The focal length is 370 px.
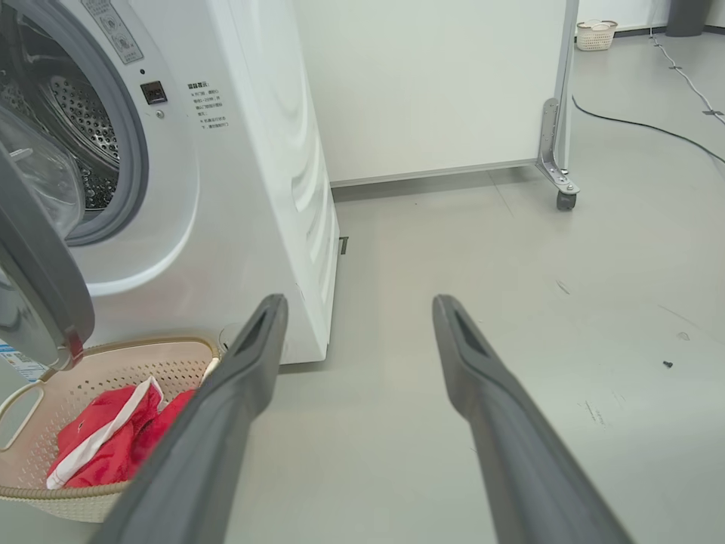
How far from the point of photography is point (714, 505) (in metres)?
0.355

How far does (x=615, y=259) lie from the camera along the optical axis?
640mm

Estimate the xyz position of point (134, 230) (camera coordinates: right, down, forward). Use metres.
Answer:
(-0.314, -0.057, 0.494)

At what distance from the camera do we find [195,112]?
40.0 centimetres

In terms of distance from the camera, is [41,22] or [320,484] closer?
[41,22]

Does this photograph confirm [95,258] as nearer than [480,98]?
Yes

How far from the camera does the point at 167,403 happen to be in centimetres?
57.7

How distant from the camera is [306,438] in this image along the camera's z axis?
1.747ft

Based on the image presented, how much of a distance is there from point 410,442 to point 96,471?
0.412 metres

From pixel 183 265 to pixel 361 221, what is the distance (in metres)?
0.549

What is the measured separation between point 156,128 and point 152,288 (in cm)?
23.0

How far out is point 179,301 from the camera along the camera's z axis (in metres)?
0.546

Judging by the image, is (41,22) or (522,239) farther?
(522,239)

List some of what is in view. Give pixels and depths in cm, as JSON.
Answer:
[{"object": "basket", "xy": [112, 352], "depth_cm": 55.6}, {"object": "washing machine", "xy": [254, 188], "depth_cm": 44.6}, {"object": "castor", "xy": [567, 202], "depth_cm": 78.7}, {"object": "clothes", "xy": [103, 431], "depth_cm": 45.6}]

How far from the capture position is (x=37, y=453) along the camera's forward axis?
1.536ft

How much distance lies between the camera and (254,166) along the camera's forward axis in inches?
16.97

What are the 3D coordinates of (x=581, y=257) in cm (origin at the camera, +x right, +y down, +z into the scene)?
(37.8, -2.5, 66.4)

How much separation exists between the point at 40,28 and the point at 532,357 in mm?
695
